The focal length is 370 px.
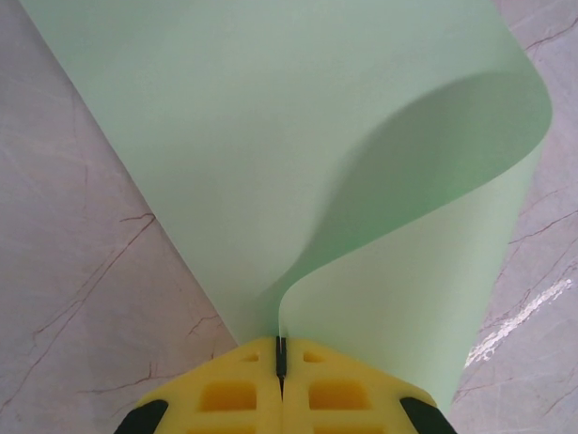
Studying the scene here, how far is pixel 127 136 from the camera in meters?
0.079

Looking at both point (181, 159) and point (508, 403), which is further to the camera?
point (508, 403)

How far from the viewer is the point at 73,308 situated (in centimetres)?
8.1

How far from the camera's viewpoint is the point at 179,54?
0.078 m

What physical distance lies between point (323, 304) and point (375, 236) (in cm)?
2.2

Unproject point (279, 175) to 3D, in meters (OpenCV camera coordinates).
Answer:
(-0.002, -0.010, 0.087)

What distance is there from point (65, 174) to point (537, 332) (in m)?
0.138

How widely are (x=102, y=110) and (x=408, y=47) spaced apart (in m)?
0.073

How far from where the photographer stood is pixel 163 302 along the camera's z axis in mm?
86

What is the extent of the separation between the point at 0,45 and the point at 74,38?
1.4 cm

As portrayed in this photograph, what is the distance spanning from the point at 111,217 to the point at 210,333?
3.6 cm

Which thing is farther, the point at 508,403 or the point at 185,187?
the point at 508,403

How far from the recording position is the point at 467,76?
0.314 ft

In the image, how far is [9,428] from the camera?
0.267 feet

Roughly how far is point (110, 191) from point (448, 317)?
9.3 cm

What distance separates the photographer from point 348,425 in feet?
0.184

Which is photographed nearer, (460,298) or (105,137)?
(105,137)

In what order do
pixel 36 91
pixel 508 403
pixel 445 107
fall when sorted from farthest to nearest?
pixel 508 403, pixel 445 107, pixel 36 91

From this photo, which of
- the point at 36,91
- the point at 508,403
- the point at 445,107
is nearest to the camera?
the point at 36,91

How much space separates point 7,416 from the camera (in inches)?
3.19

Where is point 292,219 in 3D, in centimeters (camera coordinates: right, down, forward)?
(0.1, 0.1, 8.9)

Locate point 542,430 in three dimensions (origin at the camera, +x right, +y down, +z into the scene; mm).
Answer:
(83, 70, 122)

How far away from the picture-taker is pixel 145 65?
0.254 feet
